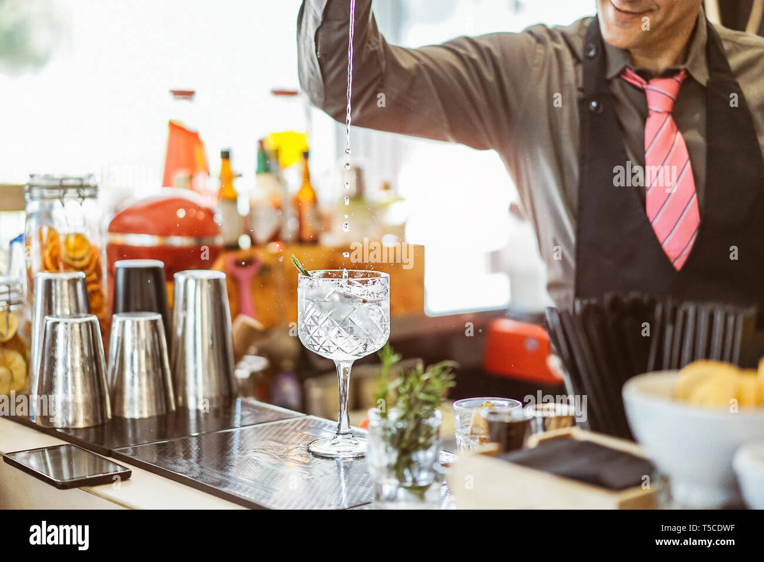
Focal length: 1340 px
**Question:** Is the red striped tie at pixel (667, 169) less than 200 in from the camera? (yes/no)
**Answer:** yes

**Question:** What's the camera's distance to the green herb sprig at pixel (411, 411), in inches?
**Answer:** Roughly 51.3 in from the viewpoint.

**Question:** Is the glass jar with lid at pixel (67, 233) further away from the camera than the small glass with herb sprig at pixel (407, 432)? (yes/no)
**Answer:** yes

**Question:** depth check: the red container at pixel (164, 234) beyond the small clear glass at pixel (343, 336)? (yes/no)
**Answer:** yes

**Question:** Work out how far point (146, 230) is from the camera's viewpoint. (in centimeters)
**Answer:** Its depth is about 196.8 cm.

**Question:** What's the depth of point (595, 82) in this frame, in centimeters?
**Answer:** About 200.0 cm.

